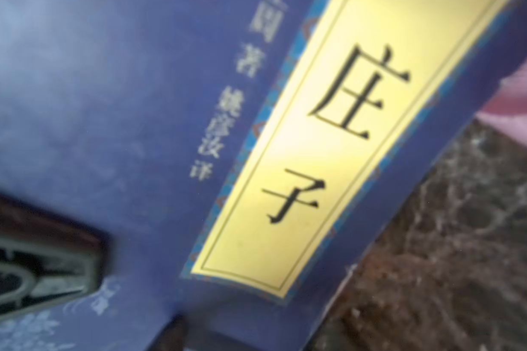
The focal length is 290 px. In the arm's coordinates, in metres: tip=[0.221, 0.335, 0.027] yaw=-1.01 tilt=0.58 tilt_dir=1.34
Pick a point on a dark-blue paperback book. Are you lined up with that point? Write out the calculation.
Dark-blue paperback book: pixel (70, 61)
Spot straight below the gripper: (253, 332)
Error right in the picture ≈ -0.014 m
Error up in the picture ≈ 0.071 m
Picture right, in the arm's axes = (cos(yaw), sin(yaw)) = (cos(-1.01), sin(-1.01)) = (0.532, -0.847)
Picture up, in the arm's axes = (-sin(yaw), cos(yaw)) = (0.847, 0.532)
Move = error right * picture right + error up * picture up = -0.014 * (0.532, -0.847) + 0.071 * (0.847, 0.532) = (0.053, 0.050) m
New position = tip + move = (0.221, 0.335) + (0.053, 0.050) = (0.274, 0.385) m
Length of the move = sqrt(0.053^2 + 0.050^2) = 0.073 m
Lined up (within 0.02 m)? 0.073 >= 0.02, so no
